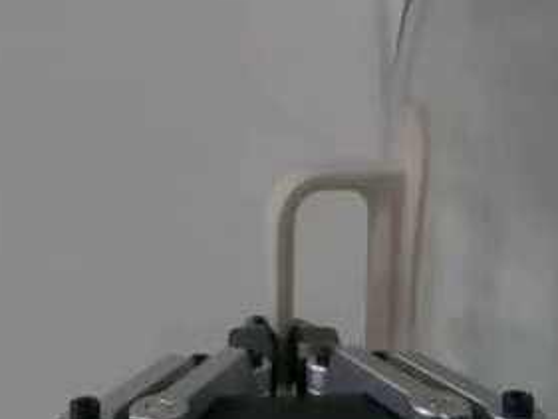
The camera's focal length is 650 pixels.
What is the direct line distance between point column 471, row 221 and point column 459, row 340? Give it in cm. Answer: 7.7 centimeters
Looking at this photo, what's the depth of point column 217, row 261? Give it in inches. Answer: 21.6 inches
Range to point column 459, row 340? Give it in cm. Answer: 37.5 centimeters
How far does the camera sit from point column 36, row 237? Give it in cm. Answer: 54.2 centimeters
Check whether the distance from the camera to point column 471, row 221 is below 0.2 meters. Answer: nope
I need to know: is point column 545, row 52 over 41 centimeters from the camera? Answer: nope
